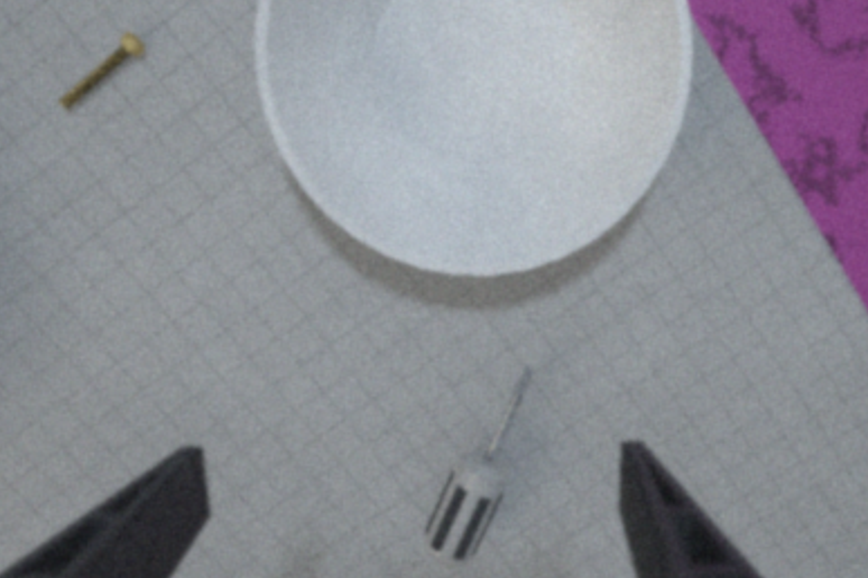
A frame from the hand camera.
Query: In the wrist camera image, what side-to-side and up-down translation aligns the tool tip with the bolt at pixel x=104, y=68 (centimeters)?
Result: left: 10.9 / up: 6.4
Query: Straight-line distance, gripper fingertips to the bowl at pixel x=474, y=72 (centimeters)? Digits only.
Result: 16.5
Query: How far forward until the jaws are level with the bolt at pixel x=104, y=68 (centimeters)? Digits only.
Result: 14.9
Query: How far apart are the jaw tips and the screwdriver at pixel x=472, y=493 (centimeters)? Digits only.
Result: 16.1
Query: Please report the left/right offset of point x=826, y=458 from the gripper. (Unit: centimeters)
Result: right: 13.5
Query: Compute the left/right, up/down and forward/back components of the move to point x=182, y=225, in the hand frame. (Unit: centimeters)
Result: left: 9.2 / up: 1.4 / forward: 15.5
